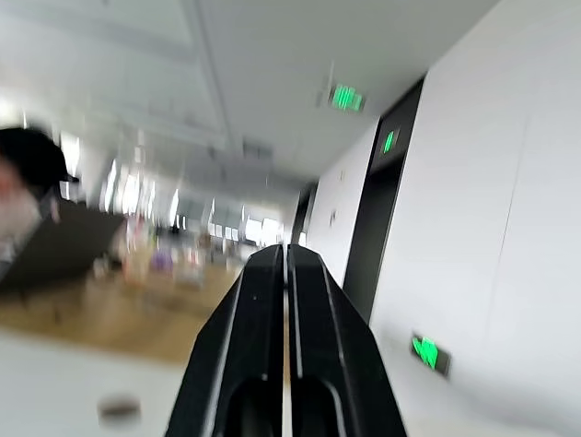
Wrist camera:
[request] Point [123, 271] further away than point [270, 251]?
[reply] Yes
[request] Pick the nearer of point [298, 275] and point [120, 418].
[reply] Point [298, 275]
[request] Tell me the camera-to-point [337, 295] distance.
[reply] 2.5 in
